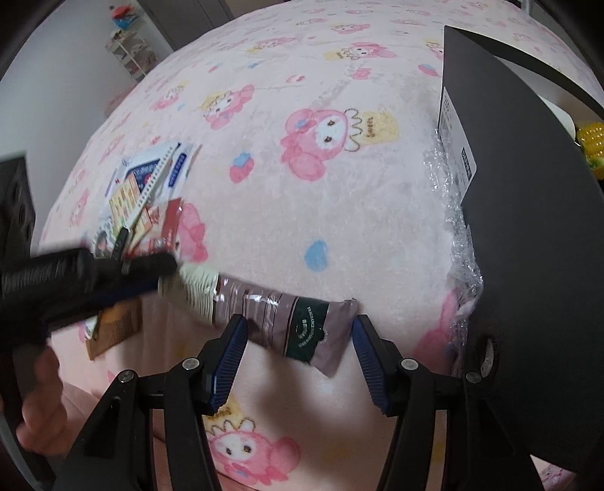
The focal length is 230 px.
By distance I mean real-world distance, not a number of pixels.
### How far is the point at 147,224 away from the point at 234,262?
Best guess: 0.124 metres.

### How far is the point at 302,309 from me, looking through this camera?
That's 0.119 metres.

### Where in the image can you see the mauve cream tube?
298,321

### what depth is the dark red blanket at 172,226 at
I can't answer that: there isn't a dark red blanket in the photo.

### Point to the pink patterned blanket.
340,189

